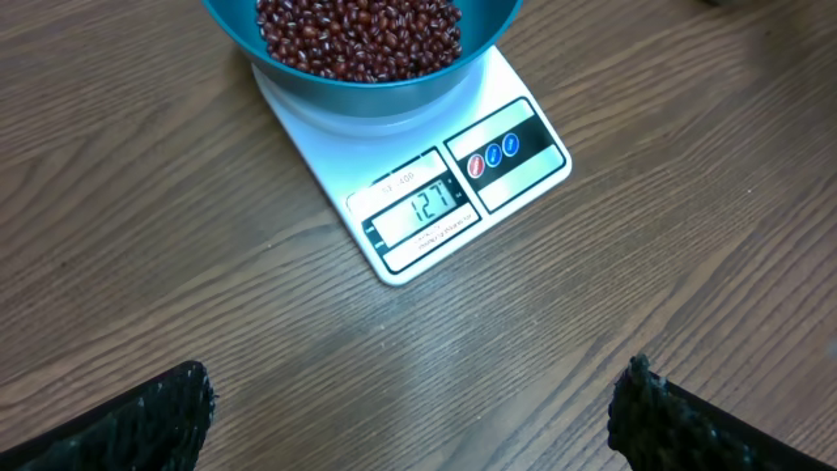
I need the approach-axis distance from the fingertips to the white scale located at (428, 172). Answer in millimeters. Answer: around 188 millimeters
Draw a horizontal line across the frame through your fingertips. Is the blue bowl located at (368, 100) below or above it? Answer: above
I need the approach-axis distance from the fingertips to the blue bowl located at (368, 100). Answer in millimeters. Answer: around 142 millimeters
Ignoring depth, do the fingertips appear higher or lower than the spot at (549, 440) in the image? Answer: higher
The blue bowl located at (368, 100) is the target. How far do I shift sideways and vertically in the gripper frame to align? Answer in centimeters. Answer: left 2.5 centimeters, up 4.1 centimeters
